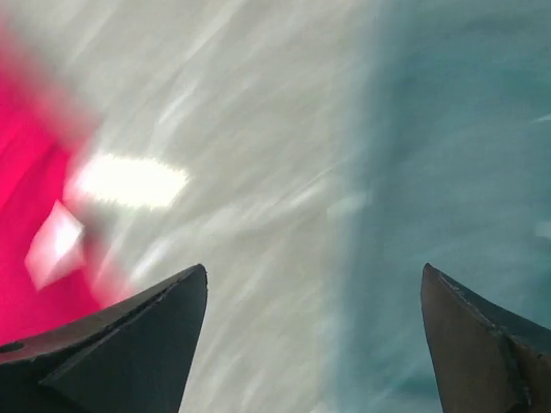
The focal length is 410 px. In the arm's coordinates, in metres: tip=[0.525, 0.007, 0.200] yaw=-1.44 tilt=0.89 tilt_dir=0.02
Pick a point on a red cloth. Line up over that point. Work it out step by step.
Red cloth: at (38, 134)
Spot straight below the gripper: (290, 250)
Gap right in the image: about -0.189 m
Gap up in the image: about 0.087 m
Image right, in the arm's axes = (cos(yaw), sin(yaw)) = (cos(-1.44), sin(-1.44)) = (0.130, -0.991)
Image up, in the arm's axes = (-sin(yaw), cos(yaw)) = (0.991, 0.130)
Move = gap right * image right + gap up * image up = -0.189 * (0.130, -0.991) + 0.087 * (0.991, 0.130) = (0.062, 0.199) m
New position = tip + move = (0.525, 0.007) + (0.062, 0.199) = (0.587, 0.206) m
Length of the move = sqrt(0.062^2 + 0.199^2) = 0.208 m
Lined up before the move (within 0.02 m)? 0.208 >= 0.02, so no
